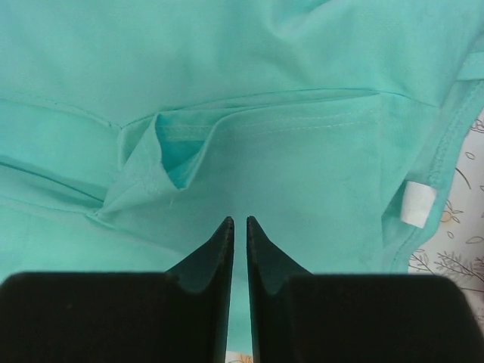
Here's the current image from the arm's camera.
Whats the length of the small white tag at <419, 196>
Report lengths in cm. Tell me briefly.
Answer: At its longest, the small white tag at <419, 196> measures roughly 2.5 cm.
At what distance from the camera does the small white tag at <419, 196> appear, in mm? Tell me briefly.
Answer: The small white tag at <419, 196> is at a depth of 175 mm.
